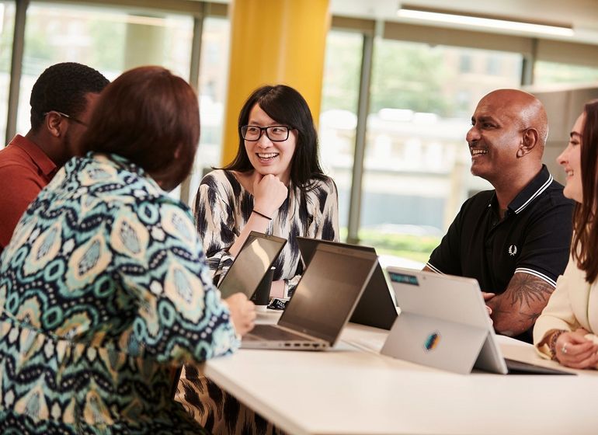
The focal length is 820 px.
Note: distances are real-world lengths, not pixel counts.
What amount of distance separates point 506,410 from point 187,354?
0.66 metres

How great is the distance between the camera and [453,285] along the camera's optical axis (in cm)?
196

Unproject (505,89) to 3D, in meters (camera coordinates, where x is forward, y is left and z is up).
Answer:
(3.54, -0.89, 0.55)

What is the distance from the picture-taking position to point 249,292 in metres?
2.45

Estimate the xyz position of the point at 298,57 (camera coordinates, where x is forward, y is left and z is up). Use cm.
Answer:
(676, 0, 132)

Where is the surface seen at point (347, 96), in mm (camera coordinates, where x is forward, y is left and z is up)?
(9312, -550, 1369)

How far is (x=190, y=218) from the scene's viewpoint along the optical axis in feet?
5.80

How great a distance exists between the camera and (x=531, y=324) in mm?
2934

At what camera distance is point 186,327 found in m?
1.67

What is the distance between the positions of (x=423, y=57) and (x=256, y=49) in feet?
10.8

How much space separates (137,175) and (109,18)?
750cm

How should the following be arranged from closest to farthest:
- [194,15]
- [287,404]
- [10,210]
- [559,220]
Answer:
[287,404], [10,210], [559,220], [194,15]

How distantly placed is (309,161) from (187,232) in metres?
1.85

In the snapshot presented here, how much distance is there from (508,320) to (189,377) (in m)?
1.14

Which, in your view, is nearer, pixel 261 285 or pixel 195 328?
pixel 195 328

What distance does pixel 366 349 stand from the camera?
2.18 m

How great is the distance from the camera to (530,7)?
830 cm

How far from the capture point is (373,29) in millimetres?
9219

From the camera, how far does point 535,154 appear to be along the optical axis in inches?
134

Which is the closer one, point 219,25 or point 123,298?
point 123,298

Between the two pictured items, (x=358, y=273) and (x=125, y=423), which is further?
(x=358, y=273)

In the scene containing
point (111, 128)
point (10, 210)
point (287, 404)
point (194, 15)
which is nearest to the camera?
point (287, 404)

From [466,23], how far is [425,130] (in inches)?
50.1
